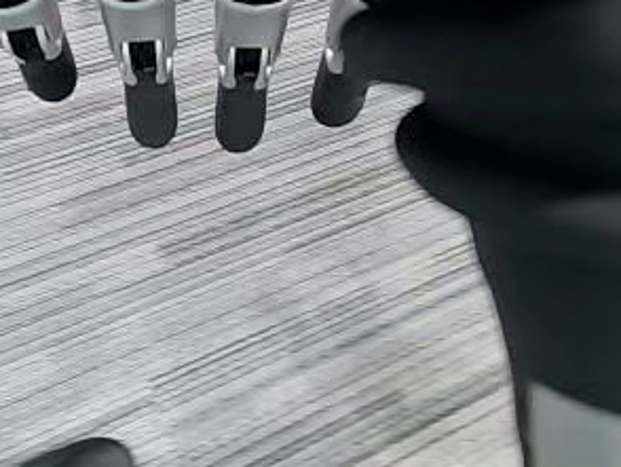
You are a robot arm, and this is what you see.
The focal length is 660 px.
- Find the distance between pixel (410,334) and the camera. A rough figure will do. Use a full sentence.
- Pixel (410,334) has a depth from the camera of 72 centimeters.
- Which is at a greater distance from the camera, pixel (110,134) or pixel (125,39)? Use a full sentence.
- Between pixel (110,134) and pixel (125,39), the object deeper in the scene is pixel (110,134).
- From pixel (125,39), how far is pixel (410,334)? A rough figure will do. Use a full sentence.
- A string stretched from pixel (125,39) to pixel (410,334) would measure 59 centimeters.
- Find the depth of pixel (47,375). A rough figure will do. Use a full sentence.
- Pixel (47,375) is at a depth of 58 centimeters.
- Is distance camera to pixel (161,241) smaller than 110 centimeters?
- yes
